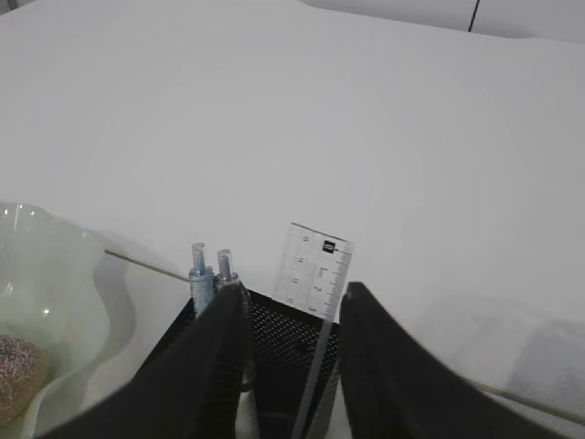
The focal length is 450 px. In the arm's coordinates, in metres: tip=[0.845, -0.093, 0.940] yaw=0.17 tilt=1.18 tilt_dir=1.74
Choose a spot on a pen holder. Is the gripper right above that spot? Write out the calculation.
Pen holder: at (275, 351)
Where the gripper would land: (285, 433)
Gap right in the image ≈ -0.004 m
Gap up in the image ≈ 0.027 m
Image right, in the arm's axes = (cos(yaw), sin(yaw)) = (cos(0.17), sin(0.17)) = (0.986, 0.169)
Image up, in the arm's axes = (-sin(yaw), cos(yaw)) = (-0.169, 0.986)
Move = gap right * image right + gap up * image up = -0.004 * (0.986, 0.169) + 0.027 * (-0.169, 0.986) = (-0.009, 0.026) m
New position = tip + move = (0.845, -0.093) + (-0.009, 0.026) = (0.836, -0.067) m
Distance to move = sqrt((-0.009)^2 + 0.026^2) = 0.028 m
Lined up (within 0.02 m)? 0.028 >= 0.02, so no
